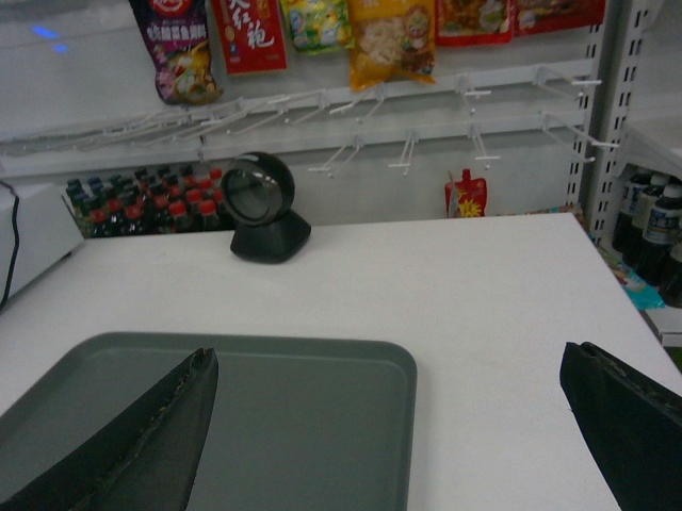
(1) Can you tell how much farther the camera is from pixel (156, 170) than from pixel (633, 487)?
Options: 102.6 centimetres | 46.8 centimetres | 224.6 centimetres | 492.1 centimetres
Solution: 102.6 centimetres
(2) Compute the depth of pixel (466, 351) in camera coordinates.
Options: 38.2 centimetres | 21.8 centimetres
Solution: 38.2 centimetres
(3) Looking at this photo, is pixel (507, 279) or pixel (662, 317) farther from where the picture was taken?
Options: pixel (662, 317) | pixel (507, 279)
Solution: pixel (662, 317)
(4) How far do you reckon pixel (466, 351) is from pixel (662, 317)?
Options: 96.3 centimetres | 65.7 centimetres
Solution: 65.7 centimetres
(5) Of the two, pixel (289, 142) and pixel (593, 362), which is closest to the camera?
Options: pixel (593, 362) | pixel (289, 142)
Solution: pixel (593, 362)
